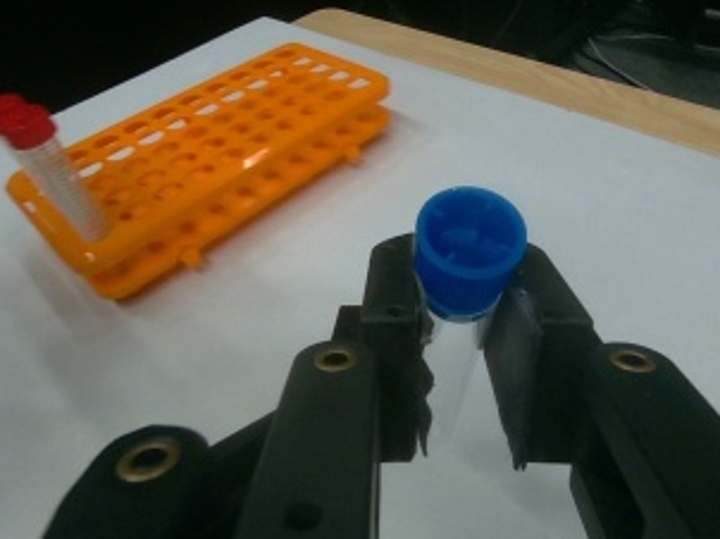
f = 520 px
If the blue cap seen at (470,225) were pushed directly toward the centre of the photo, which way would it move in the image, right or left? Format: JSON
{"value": "left"}
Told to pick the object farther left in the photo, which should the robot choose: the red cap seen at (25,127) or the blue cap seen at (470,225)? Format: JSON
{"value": "the red cap"}
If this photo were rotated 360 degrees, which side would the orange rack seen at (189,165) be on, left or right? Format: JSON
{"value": "left"}
